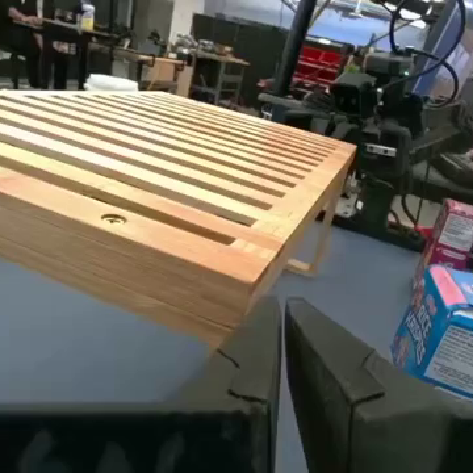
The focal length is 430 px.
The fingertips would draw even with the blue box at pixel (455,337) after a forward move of 0.118 m.
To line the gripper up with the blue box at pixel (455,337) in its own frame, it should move 0.113 m right and 0.083 m down.
